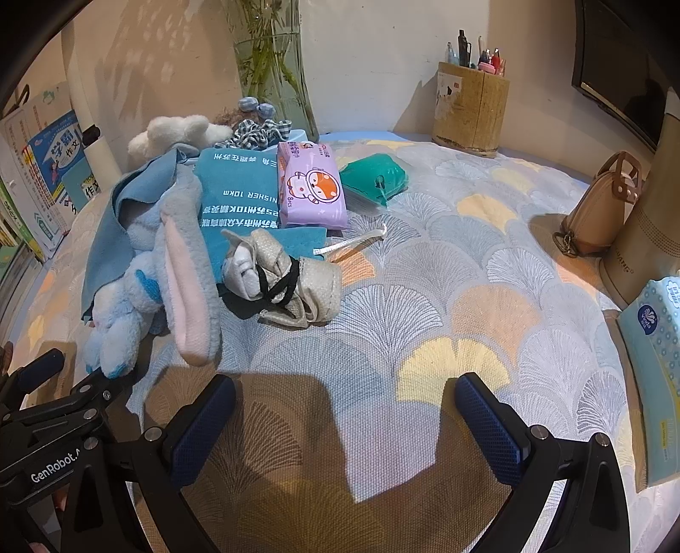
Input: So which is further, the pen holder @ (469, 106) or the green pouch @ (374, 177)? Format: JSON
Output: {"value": "pen holder"}
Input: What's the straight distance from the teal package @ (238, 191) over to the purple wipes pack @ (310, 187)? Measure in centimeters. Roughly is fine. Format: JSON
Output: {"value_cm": 5}
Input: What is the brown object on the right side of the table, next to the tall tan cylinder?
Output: It is a small brown bag shaped like a mini backpack or handbag.
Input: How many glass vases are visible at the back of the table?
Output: One
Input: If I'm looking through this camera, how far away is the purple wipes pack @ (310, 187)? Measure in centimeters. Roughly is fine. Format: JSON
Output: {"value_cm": 15}
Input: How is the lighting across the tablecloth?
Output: The tablecloth is lit fairly brightly toward the back, while dark shadows fall across the front.
